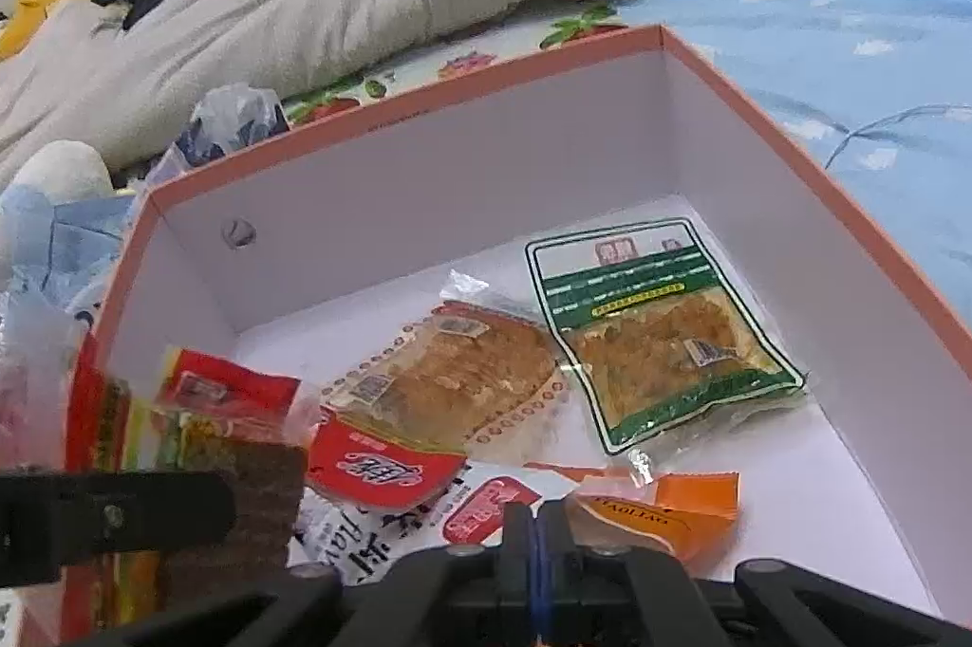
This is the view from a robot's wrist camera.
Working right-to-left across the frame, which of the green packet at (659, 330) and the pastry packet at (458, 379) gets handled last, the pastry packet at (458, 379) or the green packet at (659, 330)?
The pastry packet
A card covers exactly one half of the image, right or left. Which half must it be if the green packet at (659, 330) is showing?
Left
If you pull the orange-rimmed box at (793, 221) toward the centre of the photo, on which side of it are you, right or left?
Left
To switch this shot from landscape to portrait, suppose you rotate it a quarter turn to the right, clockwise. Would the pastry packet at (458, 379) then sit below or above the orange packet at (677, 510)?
Above
